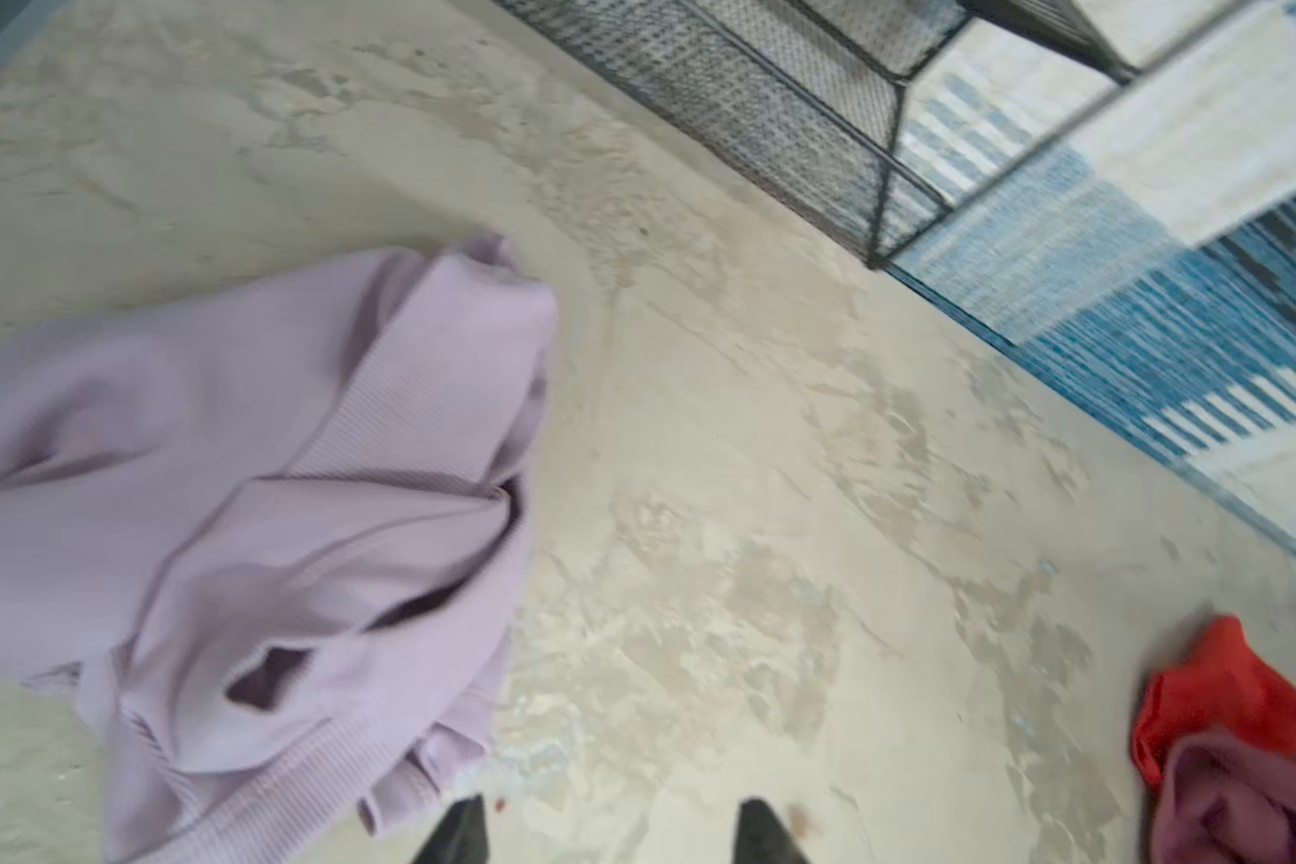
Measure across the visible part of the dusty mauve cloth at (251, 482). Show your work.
Physical size ≈ 16.6 cm
Opposite edges: (156, 308), (428, 806)
Apparent size = √((428 - 156)² + (806 - 308)²) = 567 px
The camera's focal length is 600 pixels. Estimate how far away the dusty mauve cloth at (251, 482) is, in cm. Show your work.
Depth = focal length · physical size / apparent size = 600 · 16.6 / 567 = 17.6 cm
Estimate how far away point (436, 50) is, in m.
0.311
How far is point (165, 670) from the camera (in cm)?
16.1
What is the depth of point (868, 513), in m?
0.348
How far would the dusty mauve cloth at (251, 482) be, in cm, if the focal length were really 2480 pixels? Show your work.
Depth = focal length · physical size / apparent size = 2480 · 16.6 / 567 = 72.6 cm
